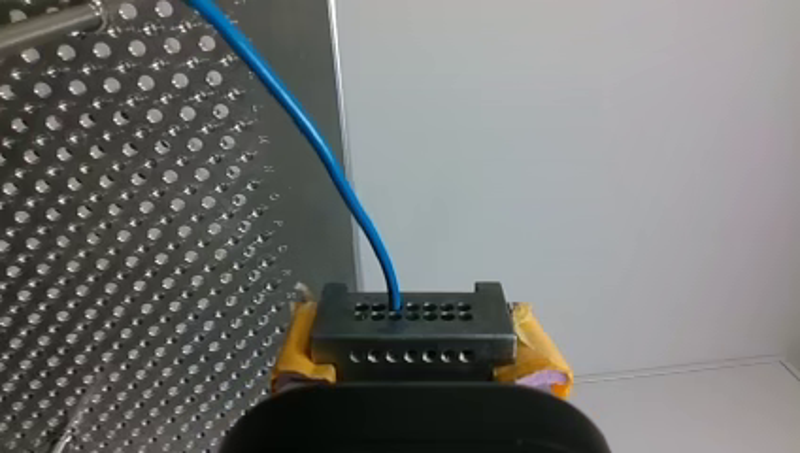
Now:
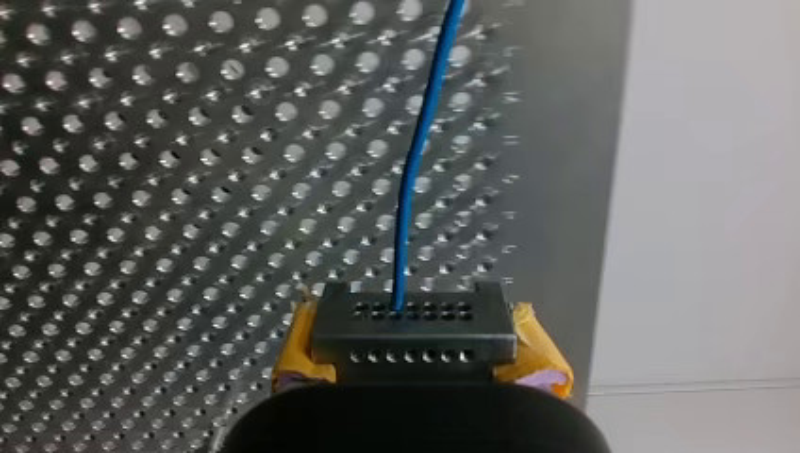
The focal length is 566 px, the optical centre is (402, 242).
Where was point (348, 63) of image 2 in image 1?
[138, 117]
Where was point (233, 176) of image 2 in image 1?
[61, 200]
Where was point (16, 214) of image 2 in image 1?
out of view
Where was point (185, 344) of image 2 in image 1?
[36, 335]
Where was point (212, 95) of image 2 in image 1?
[38, 141]
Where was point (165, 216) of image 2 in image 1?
[10, 232]
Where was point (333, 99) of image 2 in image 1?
[130, 142]
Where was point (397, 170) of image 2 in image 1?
[187, 193]
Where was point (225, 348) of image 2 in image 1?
[70, 337]
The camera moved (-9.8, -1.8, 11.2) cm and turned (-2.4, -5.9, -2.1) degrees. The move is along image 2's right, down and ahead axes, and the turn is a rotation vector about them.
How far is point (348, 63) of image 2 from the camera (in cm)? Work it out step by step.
In image 1: (138, 117)
Lens distortion: small
Without the rotation = (138, 117) rotated by (2.4, 5.9, 2.1) degrees = (209, 89)
Parallax in x = 209 - 348 = -139 px
Pixels from centre = 209 - 402 = -193 px
Depth = (focal length * move right - pixels from centre * move ahead) / parallax = (566 * (-9.8) - (-193) * 11.2) / (-139) = (-5546.8 - (-2161.6)) / (-139) = -3385.2 / (-139) = 24.4 cm
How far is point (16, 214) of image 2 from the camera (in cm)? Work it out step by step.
In image 1: out of view, so can't triangulate
Estimated depth ~ 29.1 cm
